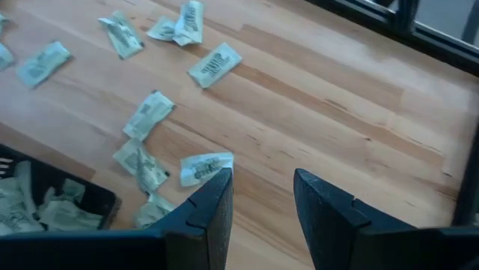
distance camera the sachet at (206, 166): about 28.1 cm
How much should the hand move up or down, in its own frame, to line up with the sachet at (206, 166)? 7.6 cm down
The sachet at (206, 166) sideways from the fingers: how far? 5.3 cm left
